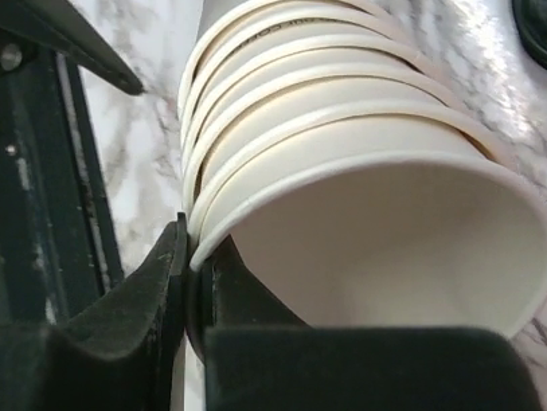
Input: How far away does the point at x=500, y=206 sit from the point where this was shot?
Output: 13.7 centimetres
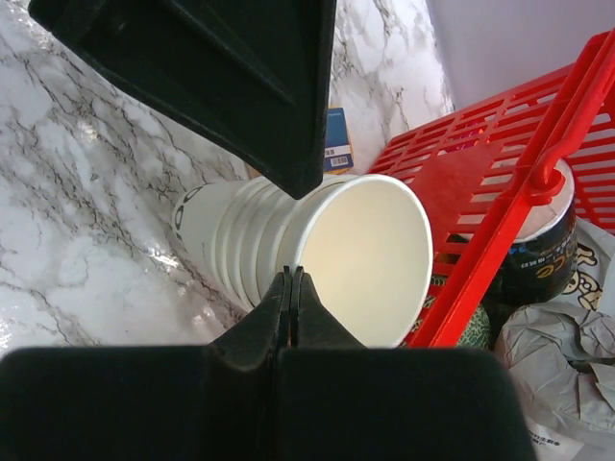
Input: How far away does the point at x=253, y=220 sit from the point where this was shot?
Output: 18.3 centimetres
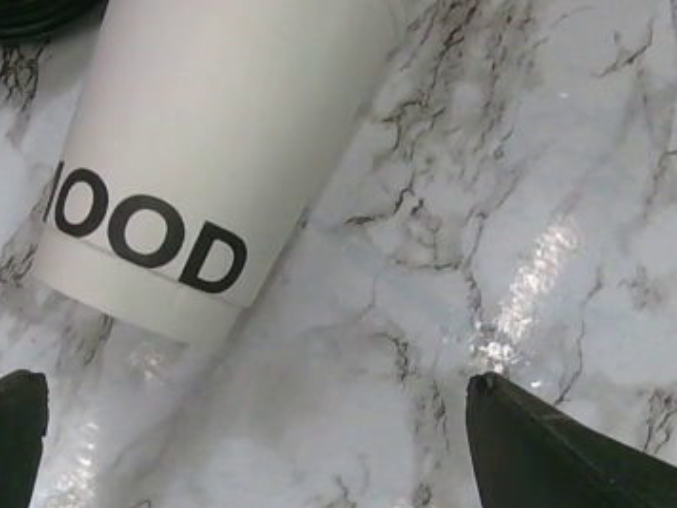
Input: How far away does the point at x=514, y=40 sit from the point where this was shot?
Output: 28.8 centimetres
